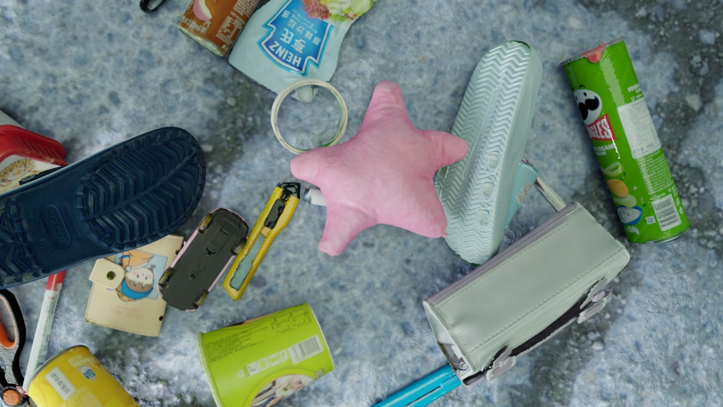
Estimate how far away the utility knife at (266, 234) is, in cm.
59.3
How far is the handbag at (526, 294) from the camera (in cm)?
56.3
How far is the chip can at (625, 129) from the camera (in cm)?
60.6
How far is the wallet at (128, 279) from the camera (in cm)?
57.7
